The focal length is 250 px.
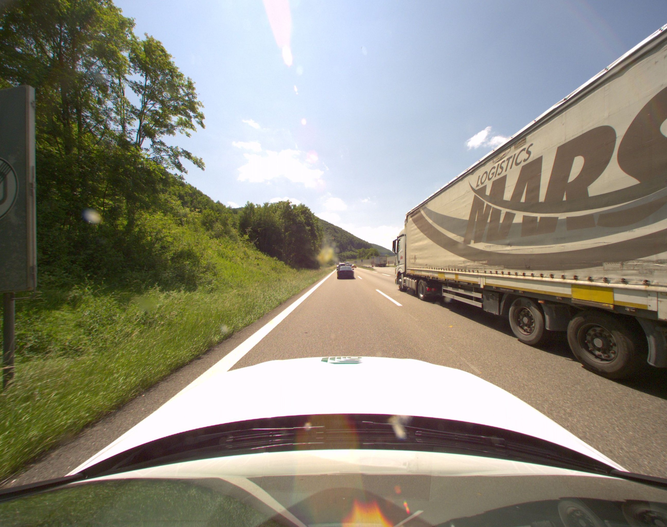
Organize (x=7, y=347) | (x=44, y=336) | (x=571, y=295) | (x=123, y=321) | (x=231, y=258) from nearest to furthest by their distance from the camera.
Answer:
(x=571, y=295), (x=7, y=347), (x=44, y=336), (x=123, y=321), (x=231, y=258)

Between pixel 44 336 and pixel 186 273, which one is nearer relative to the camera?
pixel 44 336

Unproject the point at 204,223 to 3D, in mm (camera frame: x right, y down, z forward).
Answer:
(-18869, -5371, 35124)

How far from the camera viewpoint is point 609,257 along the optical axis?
10.4 feet

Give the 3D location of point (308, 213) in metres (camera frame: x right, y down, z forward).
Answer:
(-6.35, -10.20, 53.60)

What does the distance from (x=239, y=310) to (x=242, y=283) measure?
7.93 m

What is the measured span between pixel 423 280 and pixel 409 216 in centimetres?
329

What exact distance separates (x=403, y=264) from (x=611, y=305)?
33.8 ft

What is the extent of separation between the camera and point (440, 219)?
845 centimetres

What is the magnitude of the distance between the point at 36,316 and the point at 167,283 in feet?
15.5

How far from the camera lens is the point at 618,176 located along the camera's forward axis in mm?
3036

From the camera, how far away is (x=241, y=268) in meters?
18.5

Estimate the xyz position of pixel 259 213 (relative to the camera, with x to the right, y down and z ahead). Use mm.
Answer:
(-15369, -9305, 48526)

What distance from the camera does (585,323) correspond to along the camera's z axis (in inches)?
148

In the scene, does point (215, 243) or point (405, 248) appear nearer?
point (405, 248)

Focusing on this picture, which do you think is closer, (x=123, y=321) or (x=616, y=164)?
(x=616, y=164)

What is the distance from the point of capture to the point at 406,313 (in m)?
7.82

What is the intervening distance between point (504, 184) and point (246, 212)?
47119 mm

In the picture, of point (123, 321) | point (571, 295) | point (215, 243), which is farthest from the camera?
point (215, 243)

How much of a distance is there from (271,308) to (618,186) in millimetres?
8397

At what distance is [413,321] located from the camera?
6626 mm

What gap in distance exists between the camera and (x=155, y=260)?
10.7 meters

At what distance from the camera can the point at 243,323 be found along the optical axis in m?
6.31
